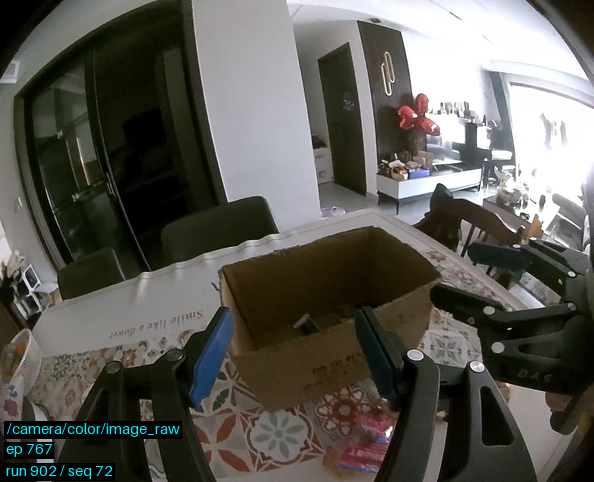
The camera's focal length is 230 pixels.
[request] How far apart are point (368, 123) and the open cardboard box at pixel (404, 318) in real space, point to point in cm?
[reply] approx 268.4 centimetres
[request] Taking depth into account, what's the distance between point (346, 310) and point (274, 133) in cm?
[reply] roughly 120.0 centimetres
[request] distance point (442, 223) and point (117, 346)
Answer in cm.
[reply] Somewhere around 100.4 centimetres.
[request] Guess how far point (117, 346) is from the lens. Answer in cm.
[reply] I'd estimate 36.0 centimetres.
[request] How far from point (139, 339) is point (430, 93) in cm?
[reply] Best guess: 355.2 centimetres.
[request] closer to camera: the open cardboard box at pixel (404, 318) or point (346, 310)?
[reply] I'd say the open cardboard box at pixel (404, 318).
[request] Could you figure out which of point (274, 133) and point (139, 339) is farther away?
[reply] Probably point (274, 133).
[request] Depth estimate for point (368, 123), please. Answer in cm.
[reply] About 225.7 centimetres from the camera.
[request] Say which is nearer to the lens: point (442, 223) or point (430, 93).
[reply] Point (442, 223) is closest.
